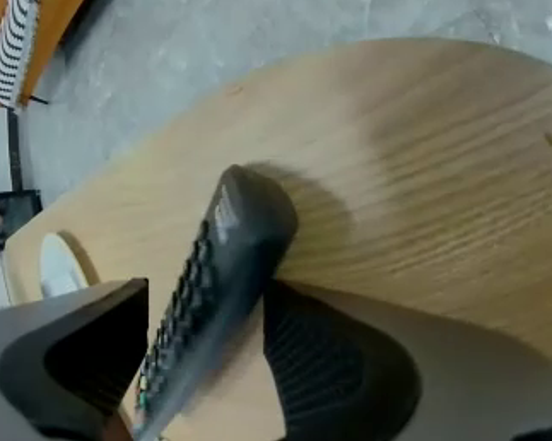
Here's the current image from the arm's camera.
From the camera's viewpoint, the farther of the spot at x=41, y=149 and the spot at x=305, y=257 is the spot at x=41, y=149.
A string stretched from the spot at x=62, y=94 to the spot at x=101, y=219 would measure 145 centimetres.
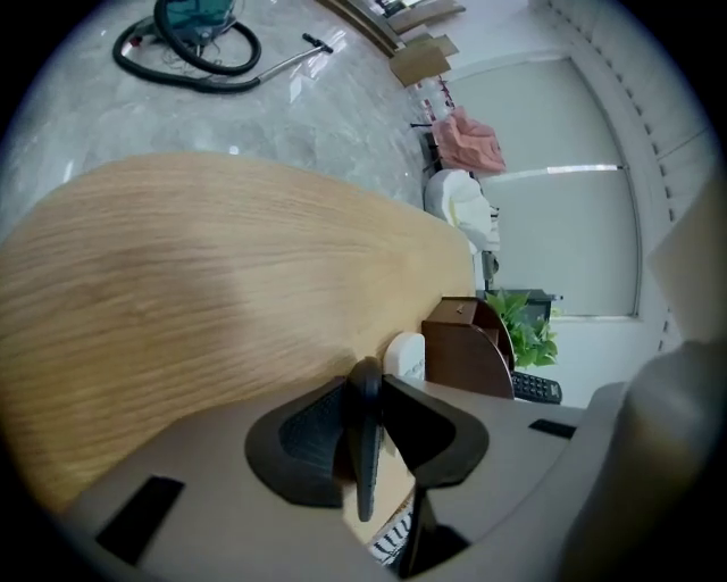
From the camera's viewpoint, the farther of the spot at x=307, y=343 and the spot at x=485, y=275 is the spot at x=485, y=275.
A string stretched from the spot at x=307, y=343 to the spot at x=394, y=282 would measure 10 centimetres.
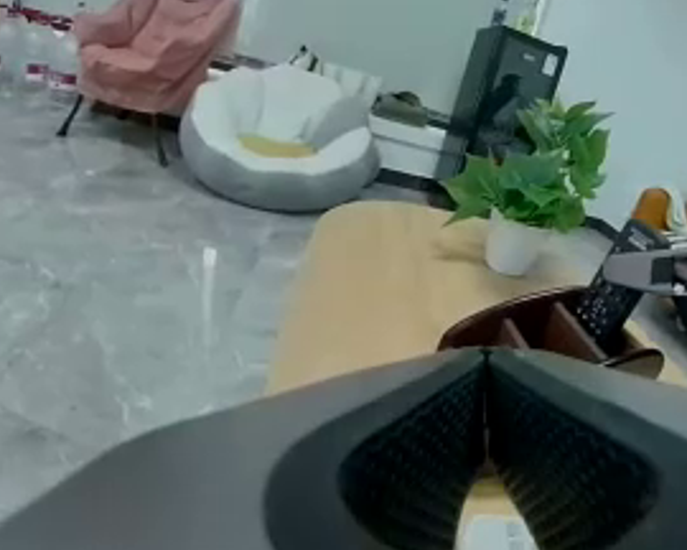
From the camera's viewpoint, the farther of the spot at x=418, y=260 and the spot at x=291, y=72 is the spot at x=291, y=72.
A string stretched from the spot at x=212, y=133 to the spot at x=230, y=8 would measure 92 centimetres.
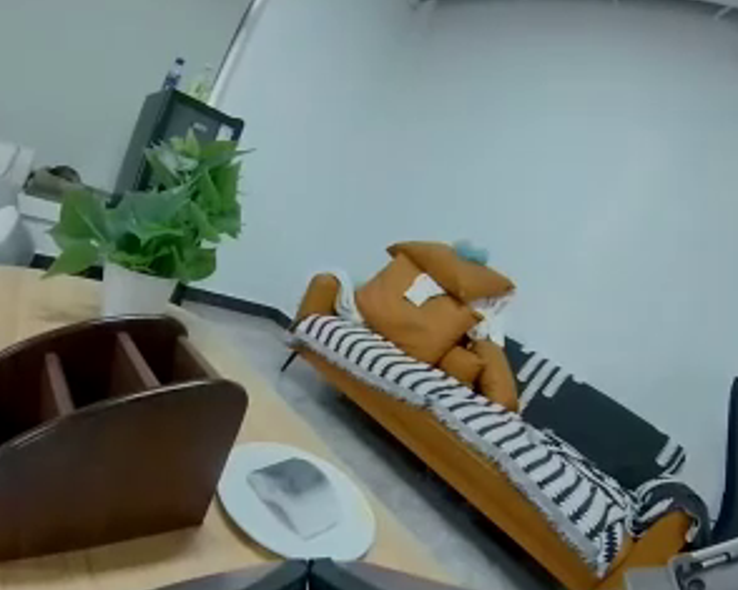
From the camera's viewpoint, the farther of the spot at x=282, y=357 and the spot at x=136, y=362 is the spot at x=282, y=357.
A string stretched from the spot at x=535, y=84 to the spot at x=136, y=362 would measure 252 centimetres.
